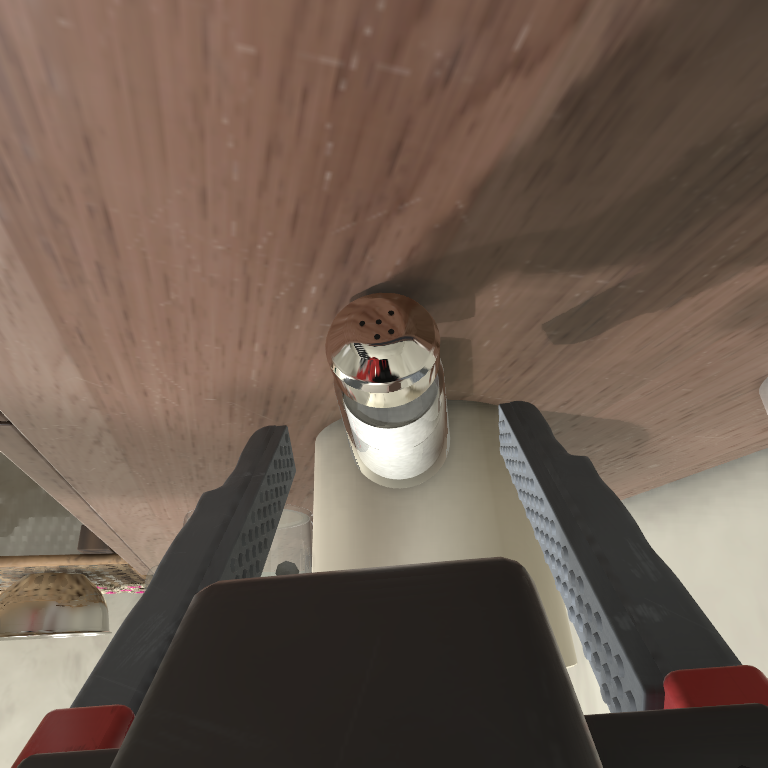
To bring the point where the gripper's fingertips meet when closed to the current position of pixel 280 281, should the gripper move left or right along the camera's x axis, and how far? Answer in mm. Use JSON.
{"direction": "left", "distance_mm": 33}

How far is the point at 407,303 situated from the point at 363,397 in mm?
30

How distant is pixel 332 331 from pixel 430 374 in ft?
0.101

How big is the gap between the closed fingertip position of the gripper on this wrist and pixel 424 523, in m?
0.063

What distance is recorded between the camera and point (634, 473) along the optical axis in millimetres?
388

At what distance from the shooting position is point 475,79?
0.330 feet

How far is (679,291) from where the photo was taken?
0.563 ft

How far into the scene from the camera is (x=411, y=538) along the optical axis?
0.213m

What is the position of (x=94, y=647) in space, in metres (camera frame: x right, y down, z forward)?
(-0.877, 0.798, 1.616)

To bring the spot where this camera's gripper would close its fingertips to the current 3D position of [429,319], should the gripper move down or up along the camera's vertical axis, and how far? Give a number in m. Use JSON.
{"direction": "up", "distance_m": 0.035}

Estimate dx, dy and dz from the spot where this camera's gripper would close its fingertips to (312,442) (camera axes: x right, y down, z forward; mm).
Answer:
(-41, 14, 114)

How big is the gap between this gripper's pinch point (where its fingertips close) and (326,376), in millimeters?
55

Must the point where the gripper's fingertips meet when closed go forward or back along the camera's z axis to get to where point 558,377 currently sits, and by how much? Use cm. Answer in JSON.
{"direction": "forward", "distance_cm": 5.9}

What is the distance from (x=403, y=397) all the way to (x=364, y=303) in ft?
0.095

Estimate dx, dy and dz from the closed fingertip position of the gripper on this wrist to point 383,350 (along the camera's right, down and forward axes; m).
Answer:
(-0.003, -0.026, -0.024)

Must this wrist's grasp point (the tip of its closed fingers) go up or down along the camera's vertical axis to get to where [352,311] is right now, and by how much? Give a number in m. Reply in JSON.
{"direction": "up", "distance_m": 0.038}

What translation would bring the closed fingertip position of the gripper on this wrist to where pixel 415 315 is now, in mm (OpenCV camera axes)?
(5, -36, -18)

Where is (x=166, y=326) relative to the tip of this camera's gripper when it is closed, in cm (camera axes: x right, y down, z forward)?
(-7.3, -3.5, 0.4)

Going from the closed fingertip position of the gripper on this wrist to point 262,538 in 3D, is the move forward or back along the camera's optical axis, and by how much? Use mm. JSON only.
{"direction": "back", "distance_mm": 39}

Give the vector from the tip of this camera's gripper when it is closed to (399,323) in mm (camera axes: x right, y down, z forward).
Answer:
(1, -34, -21)
